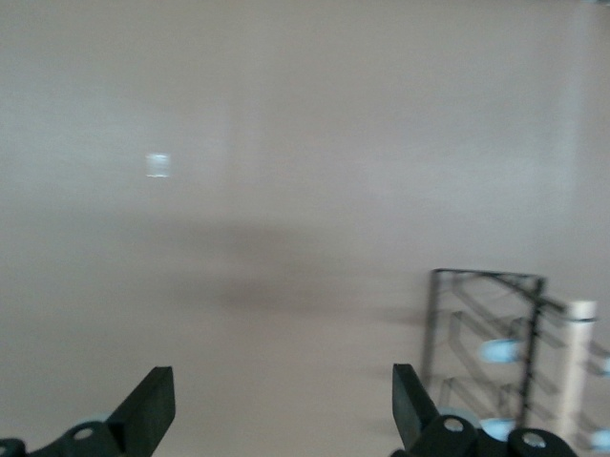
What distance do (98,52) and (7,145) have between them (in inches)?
6.92

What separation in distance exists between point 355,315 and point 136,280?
29.5 cm

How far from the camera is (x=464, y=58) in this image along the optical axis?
0.438 metres

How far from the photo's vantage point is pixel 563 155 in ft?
1.437

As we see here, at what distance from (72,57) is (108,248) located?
24.9 centimetres

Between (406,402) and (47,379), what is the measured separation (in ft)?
1.895

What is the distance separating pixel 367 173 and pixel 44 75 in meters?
0.434

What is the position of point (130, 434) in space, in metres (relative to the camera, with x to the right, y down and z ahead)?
(-0.055, 0.064, 0.114)

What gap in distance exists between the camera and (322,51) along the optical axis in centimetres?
45.0

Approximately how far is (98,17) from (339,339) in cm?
51.1

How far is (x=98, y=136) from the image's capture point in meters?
0.481

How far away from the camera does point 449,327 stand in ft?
1.528

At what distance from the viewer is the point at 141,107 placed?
47.3 cm

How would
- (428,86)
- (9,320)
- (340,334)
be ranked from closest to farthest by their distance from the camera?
1. (428,86)
2. (340,334)
3. (9,320)

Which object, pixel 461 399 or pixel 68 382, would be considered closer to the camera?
pixel 461 399

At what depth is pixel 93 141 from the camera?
48.2 cm

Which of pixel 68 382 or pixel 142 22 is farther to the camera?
pixel 68 382

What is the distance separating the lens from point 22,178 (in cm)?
49.4

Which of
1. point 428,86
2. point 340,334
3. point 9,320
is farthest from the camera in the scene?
point 9,320

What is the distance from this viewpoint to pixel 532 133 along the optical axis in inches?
17.28

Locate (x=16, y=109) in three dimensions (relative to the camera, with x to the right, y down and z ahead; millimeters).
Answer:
(-378, -156, 486)

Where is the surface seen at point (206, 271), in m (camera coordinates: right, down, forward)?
(-0.129, 0.056, 0.485)
